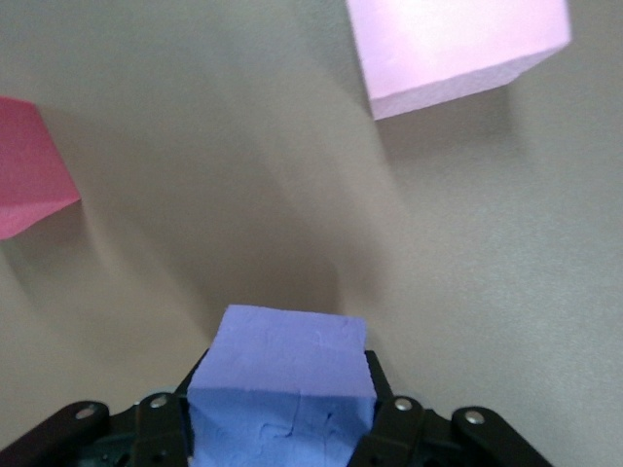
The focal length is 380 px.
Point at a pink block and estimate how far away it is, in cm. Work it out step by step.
Location: (429, 53)
Edge pixels: (360, 60), (566, 14)
Size in pixels = sqrt((566 - 360)^2 + (60 - 14)^2) = 211 px
Actual size: about 6.0 cm
Depth = focal length * actual size / size in pixels = 380 * 6.0 / 211 = 10.8 cm
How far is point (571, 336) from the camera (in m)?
0.180
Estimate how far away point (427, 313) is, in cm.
19.1
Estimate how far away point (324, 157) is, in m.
0.186
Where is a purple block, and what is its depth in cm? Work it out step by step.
Location: (282, 394)
Edge pixels: (190, 385), (373, 387)
Size in pixels = sqrt((373 - 190)^2 + (387 - 385)^2) = 183 px
Actual size: about 5.9 cm
Depth = focal length * actual size / size in pixels = 380 * 5.9 / 183 = 12.3 cm
